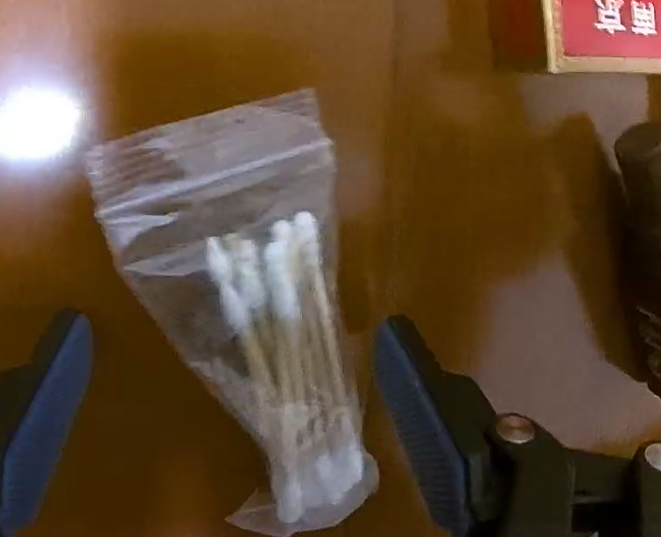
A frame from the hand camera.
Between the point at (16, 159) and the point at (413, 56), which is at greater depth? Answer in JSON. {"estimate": "point at (413, 56)"}
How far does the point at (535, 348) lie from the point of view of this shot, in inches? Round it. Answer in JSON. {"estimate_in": 7}
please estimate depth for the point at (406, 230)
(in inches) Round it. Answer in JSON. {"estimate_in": 6}
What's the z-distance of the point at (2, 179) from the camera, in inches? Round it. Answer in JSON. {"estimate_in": 5}
